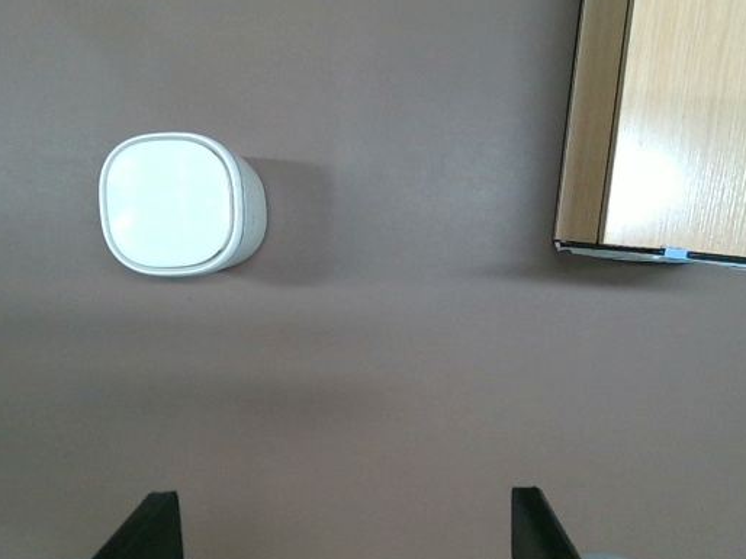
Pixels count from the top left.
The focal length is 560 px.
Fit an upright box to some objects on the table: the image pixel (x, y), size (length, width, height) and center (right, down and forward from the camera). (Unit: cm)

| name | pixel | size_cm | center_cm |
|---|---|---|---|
| white plastic container | [173, 203] | [13.4, 12.7, 14.0] | [-18.0, -7.4, 58.1] |

